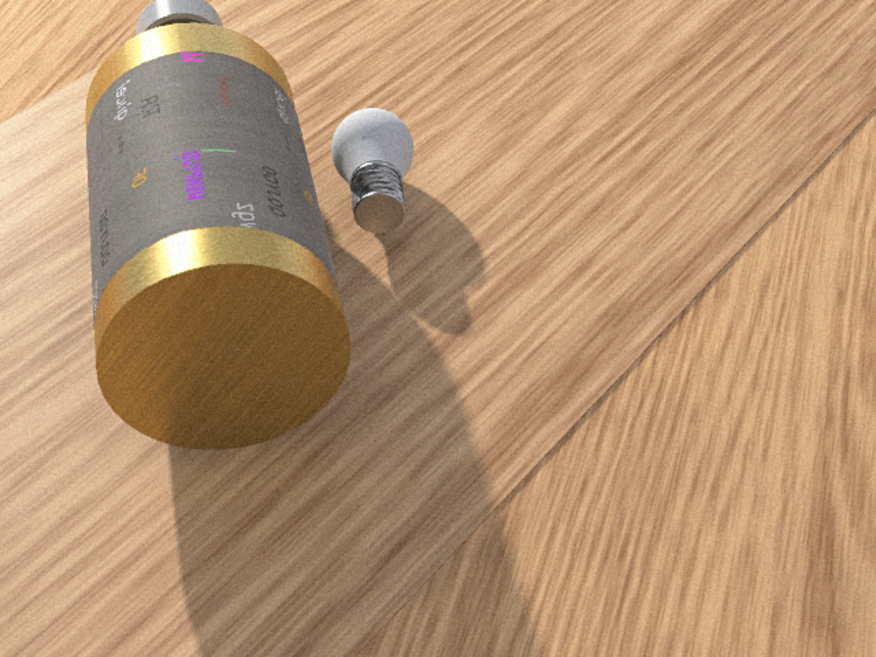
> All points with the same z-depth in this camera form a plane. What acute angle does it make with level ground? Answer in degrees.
47
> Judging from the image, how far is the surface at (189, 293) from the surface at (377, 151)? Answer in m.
0.121
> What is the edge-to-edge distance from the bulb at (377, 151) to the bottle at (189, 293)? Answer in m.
0.014
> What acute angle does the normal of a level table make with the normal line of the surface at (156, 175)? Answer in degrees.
19
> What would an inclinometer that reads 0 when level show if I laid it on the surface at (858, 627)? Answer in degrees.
0
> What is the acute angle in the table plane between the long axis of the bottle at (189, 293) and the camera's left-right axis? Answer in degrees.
78
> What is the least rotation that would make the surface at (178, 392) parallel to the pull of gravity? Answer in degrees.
0
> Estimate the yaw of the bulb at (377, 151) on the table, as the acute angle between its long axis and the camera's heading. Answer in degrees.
5
